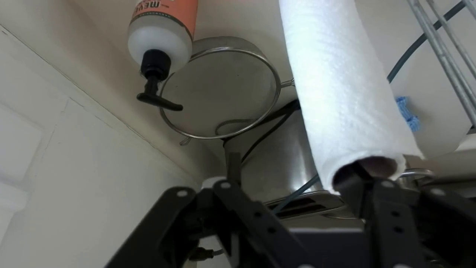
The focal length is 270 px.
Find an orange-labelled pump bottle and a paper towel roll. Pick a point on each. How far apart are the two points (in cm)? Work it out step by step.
Orange-labelled pump bottle: at (160, 41), depth: about 25.8 cm
Paper towel roll: at (342, 89), depth: about 14.9 cm
Difference across the image: about 14.6 cm
Depth difference = 25.8 - 14.9 = 10.9 cm
Distance = sqrt(difference across the image^2 + depth difference^2) = sqrt(14.6^2 + 10.9^2) = 18.2 cm
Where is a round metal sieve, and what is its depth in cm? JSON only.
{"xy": [219, 92], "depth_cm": 47.6}
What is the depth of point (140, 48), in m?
0.26
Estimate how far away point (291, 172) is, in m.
0.47
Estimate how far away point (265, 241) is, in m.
0.08
